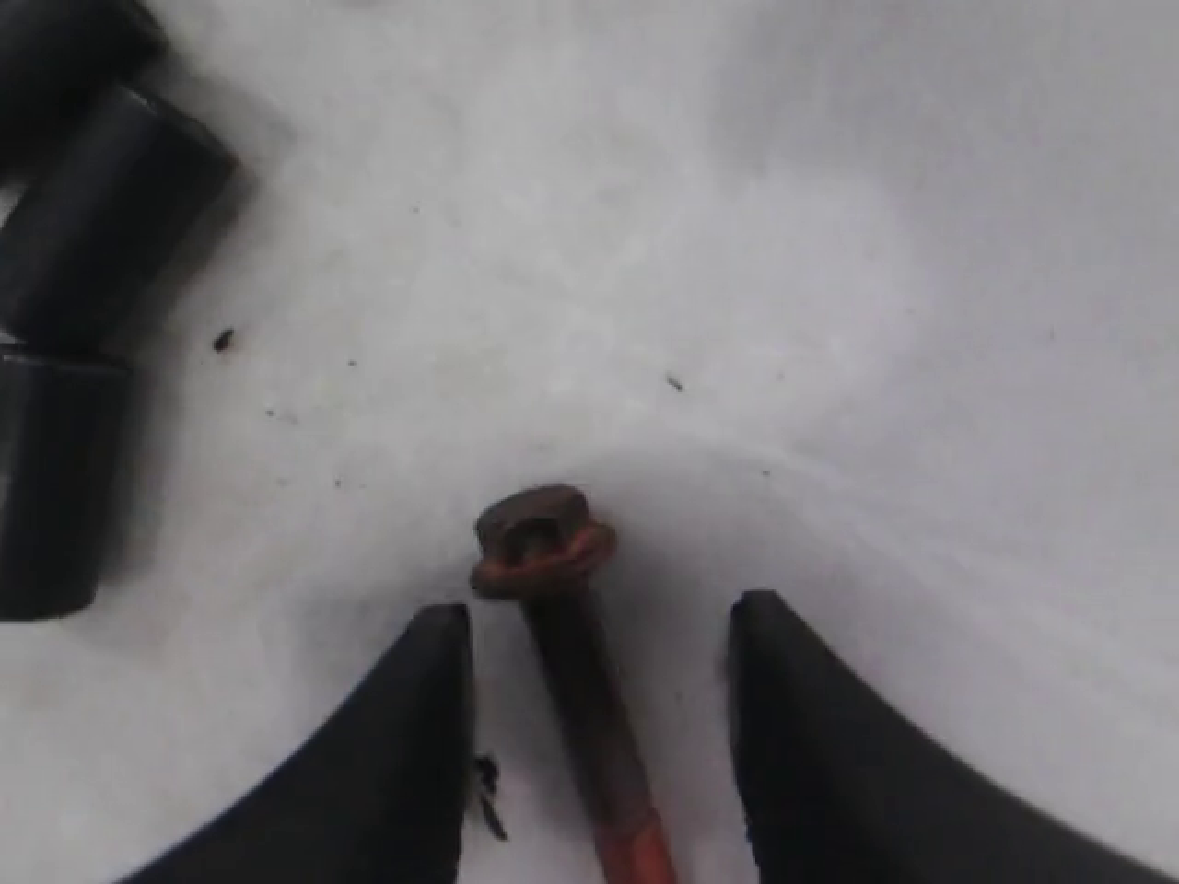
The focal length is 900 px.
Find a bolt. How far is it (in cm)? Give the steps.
Pixel: (542, 538)
Edges: (532, 491), (588, 814)
Apparent span = sqrt((588 - 532)**2 + (814 - 491)**2) = 328 px
True span ~ 4.9 cm
Distance from the camera = focal length * true span / apparent span = 900 * 4.9 / 328 = 13.4 cm
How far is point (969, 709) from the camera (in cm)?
13.6
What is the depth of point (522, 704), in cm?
13.5
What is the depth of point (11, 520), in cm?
11.9
